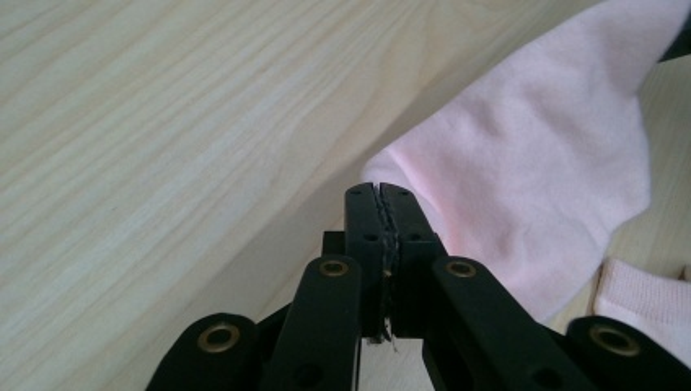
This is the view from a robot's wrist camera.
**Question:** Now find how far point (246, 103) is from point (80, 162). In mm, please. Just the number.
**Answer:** 64

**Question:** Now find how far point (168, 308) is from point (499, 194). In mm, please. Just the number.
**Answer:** 128

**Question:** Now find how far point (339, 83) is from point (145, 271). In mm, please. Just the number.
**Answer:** 110

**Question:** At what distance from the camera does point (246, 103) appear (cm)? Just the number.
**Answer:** 14.9

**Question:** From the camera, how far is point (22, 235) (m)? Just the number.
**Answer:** 0.115

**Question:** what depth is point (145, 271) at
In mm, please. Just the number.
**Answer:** 119

